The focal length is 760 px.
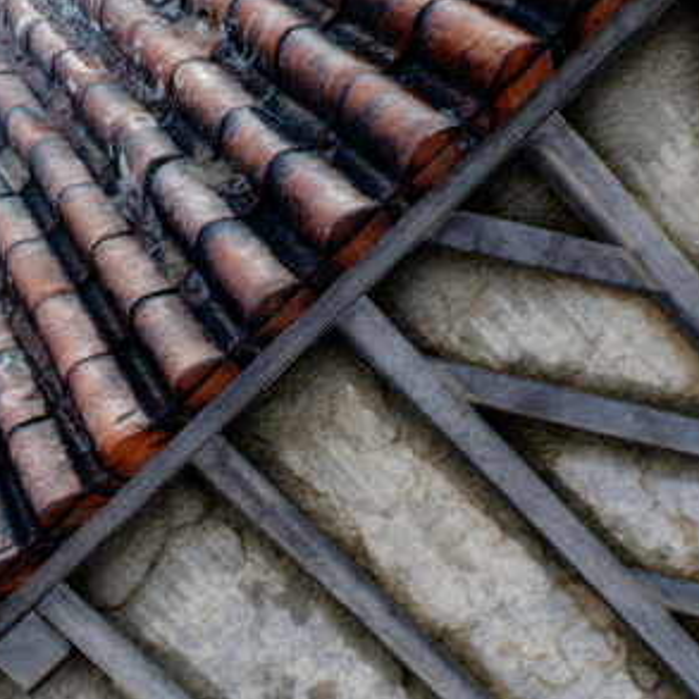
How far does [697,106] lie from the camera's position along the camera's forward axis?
1.55 metres

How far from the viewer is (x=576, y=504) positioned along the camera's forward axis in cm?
165

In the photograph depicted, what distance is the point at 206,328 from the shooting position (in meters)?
1.42

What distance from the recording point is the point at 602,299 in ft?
5.22

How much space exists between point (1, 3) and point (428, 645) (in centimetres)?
216

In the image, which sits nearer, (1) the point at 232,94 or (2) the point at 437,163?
(2) the point at 437,163

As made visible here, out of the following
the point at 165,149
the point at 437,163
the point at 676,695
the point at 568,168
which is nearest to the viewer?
the point at 437,163

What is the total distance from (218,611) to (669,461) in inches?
39.0

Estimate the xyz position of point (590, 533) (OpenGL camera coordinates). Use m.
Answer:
(0.49, -0.39, -1.66)

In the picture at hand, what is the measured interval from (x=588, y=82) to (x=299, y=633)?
48.9 inches

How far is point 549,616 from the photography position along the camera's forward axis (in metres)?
1.69

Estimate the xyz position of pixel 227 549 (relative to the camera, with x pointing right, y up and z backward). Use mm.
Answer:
(-268, -433, -1593)

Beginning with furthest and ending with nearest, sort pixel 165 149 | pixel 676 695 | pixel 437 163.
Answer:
1. pixel 676 695
2. pixel 165 149
3. pixel 437 163

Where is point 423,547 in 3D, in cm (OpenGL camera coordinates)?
(15, -42, -164)

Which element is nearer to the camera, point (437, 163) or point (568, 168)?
point (437, 163)

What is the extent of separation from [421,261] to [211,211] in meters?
0.42

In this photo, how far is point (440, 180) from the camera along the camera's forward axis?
143 cm

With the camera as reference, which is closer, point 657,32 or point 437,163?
point 437,163

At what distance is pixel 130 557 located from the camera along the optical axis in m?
1.57

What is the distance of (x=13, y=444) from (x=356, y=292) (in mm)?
746

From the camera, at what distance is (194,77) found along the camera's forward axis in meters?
1.65

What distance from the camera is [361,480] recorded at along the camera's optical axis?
1.60 meters

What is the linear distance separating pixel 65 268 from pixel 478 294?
0.90m
